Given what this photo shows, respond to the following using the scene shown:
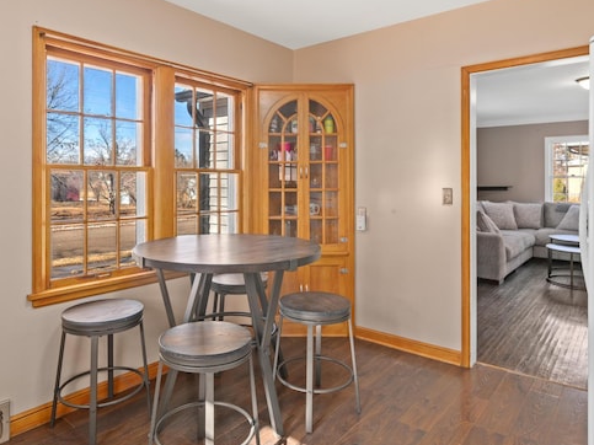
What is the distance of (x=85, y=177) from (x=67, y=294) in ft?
2.33

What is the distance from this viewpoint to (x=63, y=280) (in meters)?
2.42

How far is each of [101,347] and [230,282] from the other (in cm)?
89

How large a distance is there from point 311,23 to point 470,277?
7.60 ft

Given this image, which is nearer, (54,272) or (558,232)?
(54,272)

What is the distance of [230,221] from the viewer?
3595mm

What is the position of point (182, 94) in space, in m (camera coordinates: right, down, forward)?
(-0.87, -0.97, 3.14)

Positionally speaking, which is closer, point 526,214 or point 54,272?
point 54,272

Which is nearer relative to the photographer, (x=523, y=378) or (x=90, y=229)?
(x=90, y=229)

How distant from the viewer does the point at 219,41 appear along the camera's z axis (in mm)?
3285

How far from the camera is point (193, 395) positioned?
106 inches

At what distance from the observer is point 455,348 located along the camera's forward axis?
10.9 ft

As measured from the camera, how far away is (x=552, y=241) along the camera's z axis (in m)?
6.56

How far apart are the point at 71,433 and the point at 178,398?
0.63 meters

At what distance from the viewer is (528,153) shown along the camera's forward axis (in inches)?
327

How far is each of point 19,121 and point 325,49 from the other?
8.68ft

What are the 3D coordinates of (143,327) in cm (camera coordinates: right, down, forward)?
(-97, 66, 261)

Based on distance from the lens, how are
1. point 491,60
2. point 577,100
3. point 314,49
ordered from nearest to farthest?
point 491,60 < point 314,49 < point 577,100

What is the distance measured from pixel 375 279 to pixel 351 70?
1.82 meters

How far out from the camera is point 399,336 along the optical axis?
3.59m

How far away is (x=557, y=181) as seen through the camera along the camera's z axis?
26.8ft

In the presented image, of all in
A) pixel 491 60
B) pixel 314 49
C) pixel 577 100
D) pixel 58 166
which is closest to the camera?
pixel 58 166

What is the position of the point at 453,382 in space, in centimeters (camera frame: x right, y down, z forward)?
(104, 108, 298)
